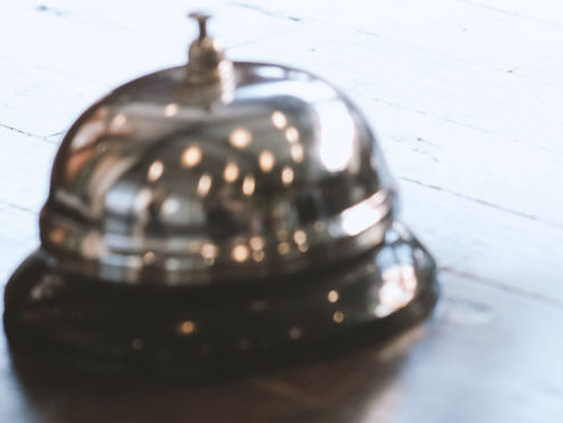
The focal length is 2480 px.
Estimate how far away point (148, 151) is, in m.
0.46
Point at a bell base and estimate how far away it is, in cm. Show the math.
Location: (214, 315)
Edges: (6, 331), (436, 297)
Apparent size = sqrt((436 - 6)**2 + (331 - 297)**2) = 431 px
Actual size ~ 7.9 cm
Distance from the camera = focal length * actual size / apparent size = 2480 * 7.9 / 431 = 45.5 cm
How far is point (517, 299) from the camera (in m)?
0.48
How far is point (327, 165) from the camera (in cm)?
46.2
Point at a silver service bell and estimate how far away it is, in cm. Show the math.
Location: (217, 229)
Edges: (16, 271), (394, 200)
Apparent size = sqrt((394 - 16)**2 + (271 - 200)**2) = 385 px
Actual size ~ 7.1 cm
Distance from the camera = focal length * actual size / apparent size = 2480 * 7.1 / 385 = 45.7 cm
